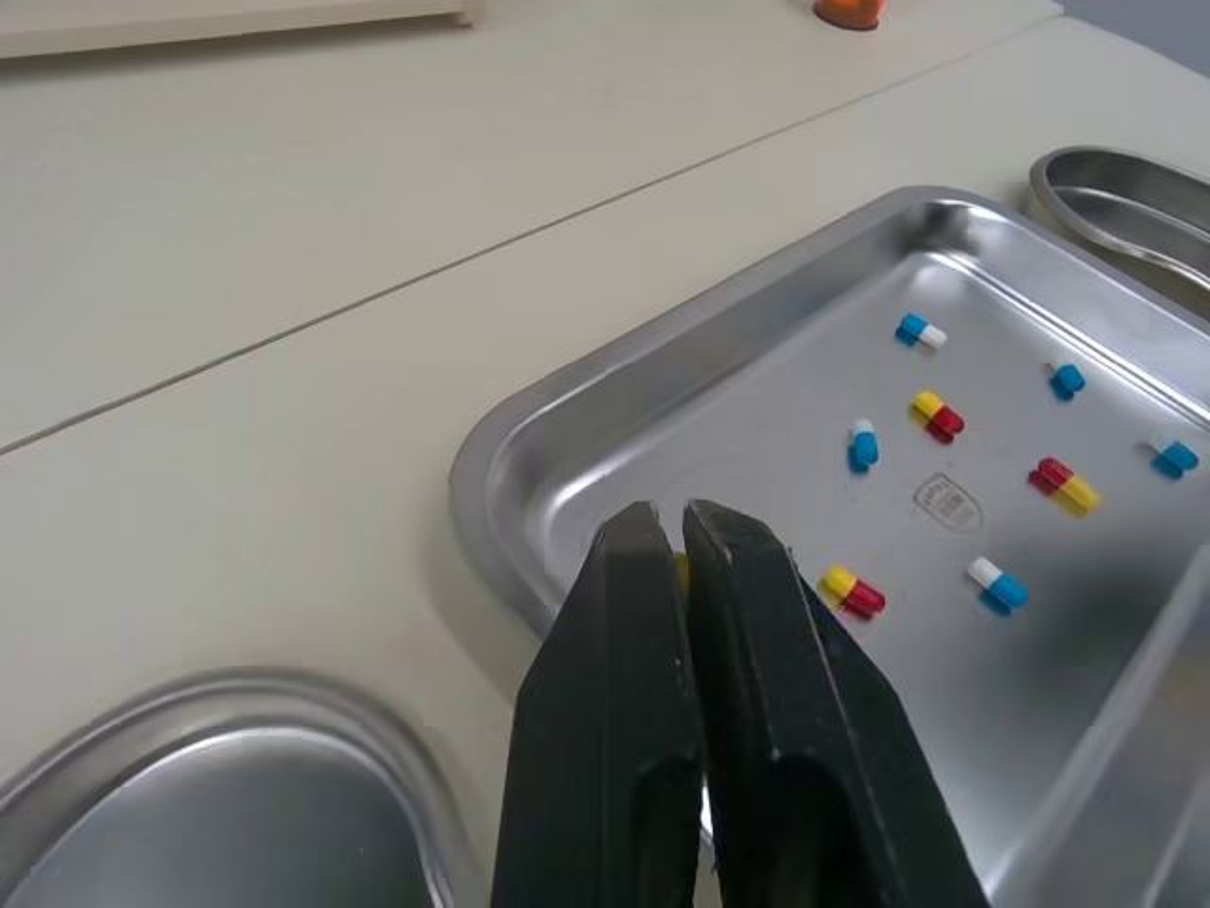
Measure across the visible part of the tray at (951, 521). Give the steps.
Physical span ≈ 19.0 cm
Edges: (625, 336), (1146, 632)
Span in the image = √((1146 − 625)² + (632 − 336)²) = 599 px
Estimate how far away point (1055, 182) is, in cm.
38.9
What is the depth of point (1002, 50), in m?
0.528
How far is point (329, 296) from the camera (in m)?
0.273
